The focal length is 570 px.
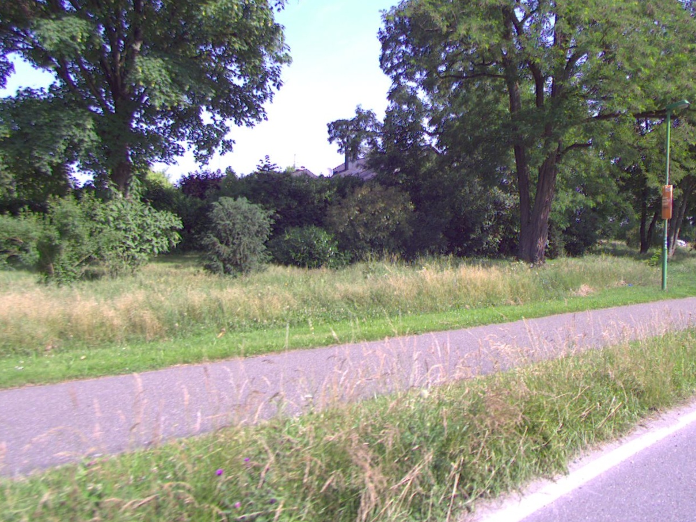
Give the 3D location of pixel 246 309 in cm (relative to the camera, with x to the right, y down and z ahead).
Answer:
(-151, 70, 874)

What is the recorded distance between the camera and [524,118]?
18.2 metres

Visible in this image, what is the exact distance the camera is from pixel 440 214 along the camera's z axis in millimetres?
25567

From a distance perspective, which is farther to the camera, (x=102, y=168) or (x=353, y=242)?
(x=353, y=242)

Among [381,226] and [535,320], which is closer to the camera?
[535,320]

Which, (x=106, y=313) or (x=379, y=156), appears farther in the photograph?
(x=379, y=156)

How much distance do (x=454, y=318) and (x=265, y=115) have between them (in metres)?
12.1

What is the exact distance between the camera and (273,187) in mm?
27415

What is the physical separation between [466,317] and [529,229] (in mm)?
13525

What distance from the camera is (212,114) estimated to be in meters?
20.1

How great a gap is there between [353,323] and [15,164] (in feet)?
45.0

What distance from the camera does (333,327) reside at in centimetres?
866

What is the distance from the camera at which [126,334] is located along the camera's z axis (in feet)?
24.8

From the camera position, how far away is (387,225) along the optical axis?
19671mm

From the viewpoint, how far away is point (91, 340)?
7.27m

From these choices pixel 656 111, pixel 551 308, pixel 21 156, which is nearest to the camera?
pixel 551 308

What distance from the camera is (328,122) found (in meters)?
30.3

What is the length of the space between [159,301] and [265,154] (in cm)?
2058

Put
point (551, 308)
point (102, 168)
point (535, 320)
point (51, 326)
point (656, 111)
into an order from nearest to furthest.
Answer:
point (51, 326) → point (535, 320) → point (551, 308) → point (102, 168) → point (656, 111)

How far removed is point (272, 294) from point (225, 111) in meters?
11.6

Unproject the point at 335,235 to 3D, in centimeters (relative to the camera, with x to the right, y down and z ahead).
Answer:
(-40, -89, 2046)

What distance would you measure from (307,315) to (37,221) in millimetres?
6480

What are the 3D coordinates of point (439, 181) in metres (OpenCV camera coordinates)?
(4.35, -3.60, 26.65)
